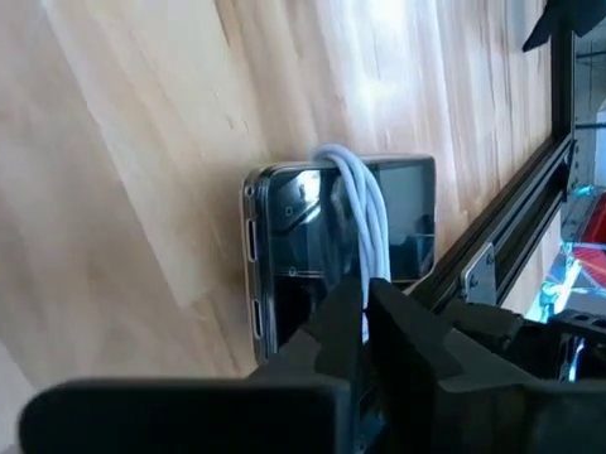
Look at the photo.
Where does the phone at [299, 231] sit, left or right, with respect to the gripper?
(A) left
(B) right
A
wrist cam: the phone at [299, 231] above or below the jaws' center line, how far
0.6 cm up
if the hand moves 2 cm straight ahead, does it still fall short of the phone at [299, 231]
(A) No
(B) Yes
B
